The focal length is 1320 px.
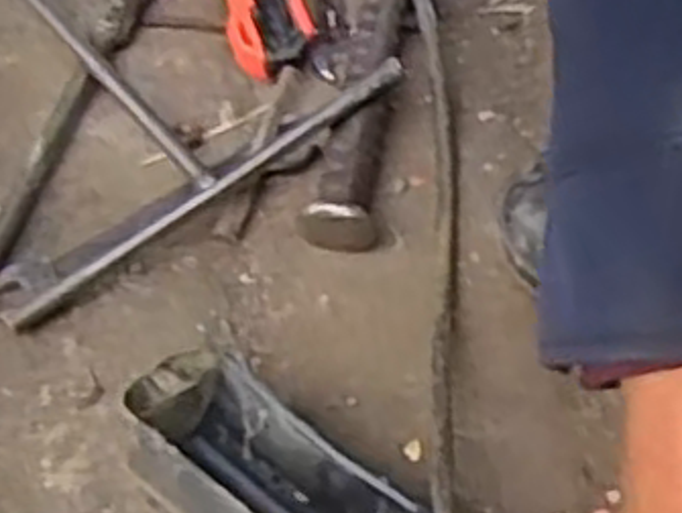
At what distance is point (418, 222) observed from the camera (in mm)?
537

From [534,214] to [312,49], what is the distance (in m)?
0.14

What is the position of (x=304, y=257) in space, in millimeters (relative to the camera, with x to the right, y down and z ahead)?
(-15, 0, 525)

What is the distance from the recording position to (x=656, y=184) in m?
0.20

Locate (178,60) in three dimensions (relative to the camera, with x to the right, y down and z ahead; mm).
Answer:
(-72, -87, 583)

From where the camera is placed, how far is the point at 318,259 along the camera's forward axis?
52.3cm

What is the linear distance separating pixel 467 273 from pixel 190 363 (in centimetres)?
12.6

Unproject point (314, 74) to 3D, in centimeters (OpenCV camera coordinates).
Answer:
(-1.2, -7.9, 57.4)

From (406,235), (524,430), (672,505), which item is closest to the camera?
(672,505)

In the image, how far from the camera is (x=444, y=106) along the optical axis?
550mm

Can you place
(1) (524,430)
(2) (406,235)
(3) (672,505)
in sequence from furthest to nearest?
(2) (406,235), (1) (524,430), (3) (672,505)

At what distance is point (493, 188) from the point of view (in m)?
0.55

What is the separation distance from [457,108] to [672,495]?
1.260ft

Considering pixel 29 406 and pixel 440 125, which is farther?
pixel 440 125

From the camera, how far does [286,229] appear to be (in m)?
0.53

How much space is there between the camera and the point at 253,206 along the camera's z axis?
536 mm

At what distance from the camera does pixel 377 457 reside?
1.547 feet

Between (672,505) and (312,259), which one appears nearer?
(672,505)

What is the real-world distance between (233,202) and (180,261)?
0.03m

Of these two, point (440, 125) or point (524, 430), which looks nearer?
point (524, 430)

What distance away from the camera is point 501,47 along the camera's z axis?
1.949 feet

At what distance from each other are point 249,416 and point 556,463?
11.2 centimetres

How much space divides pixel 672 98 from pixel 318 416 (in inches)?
11.64
